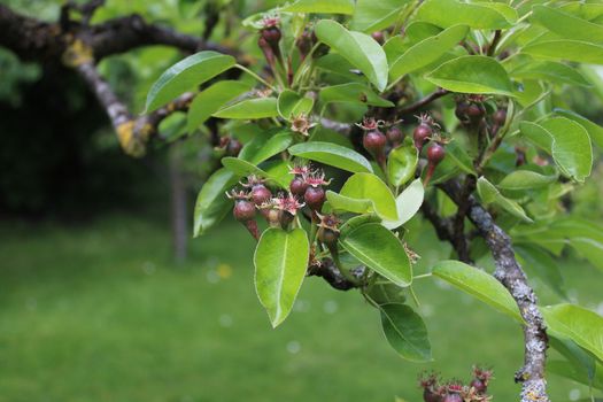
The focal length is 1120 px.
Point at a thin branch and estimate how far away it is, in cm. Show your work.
Pixel: (334, 275)
Edge pixels: (308, 268), (358, 280)
Size in the image = sqrt((358 - 308)^2 + (280 - 268)^2) = 51 px
Real size ≈ 3.5 cm
Distance from the camera = focal length * real size / size in the image = 1120 * 3.5 / 51 = 76.9 cm
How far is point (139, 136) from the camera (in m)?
1.084
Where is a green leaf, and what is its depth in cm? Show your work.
Pixel: (280, 270)
Edge pixels: (273, 326), (285, 231)
Size in the image = sqrt((285 - 273)^2 + (326 - 231)^2) = 96 px
Real size ≈ 5.9 cm
Distance from the camera = focal length * real size / size in the image = 1120 * 5.9 / 96 = 68.8 cm
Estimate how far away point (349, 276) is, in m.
0.742
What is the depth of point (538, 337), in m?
0.720
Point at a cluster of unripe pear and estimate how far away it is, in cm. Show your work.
Pixel: (281, 200)
Edge pixels: (232, 211), (330, 182)
Size in the image = sqrt((330 - 232)^2 + (211 - 182)^2) = 102 px
Real size ≈ 6.5 cm
Distance from the camera = focal length * real size / size in the image = 1120 * 6.5 / 102 = 71.4 cm
